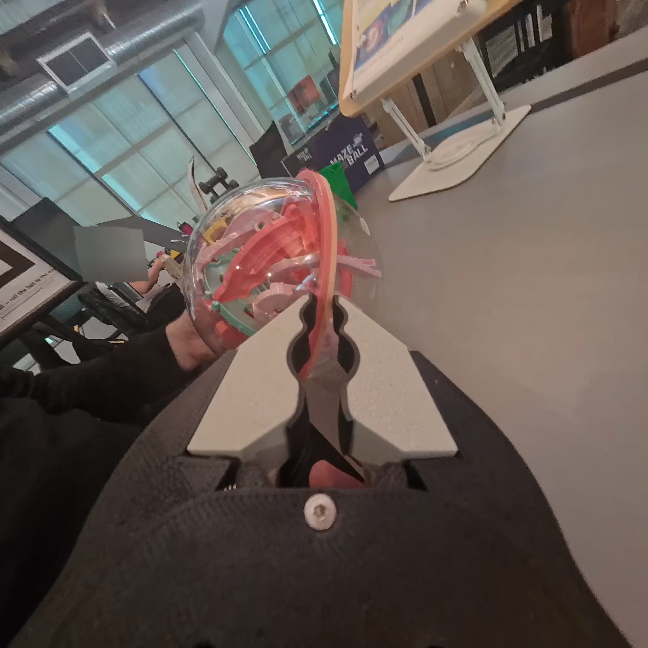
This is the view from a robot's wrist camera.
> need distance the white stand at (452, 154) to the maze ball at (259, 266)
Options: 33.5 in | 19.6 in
19.6 in
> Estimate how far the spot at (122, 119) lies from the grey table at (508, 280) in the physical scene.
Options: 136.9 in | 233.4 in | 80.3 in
233.4 in
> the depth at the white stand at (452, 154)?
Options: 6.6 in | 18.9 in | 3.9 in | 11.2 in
18.9 in
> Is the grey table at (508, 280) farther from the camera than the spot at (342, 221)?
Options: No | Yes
Yes
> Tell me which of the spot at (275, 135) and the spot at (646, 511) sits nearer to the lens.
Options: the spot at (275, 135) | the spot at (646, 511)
the spot at (646, 511)
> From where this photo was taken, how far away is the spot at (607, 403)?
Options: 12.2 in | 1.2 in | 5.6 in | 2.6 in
5.6 in
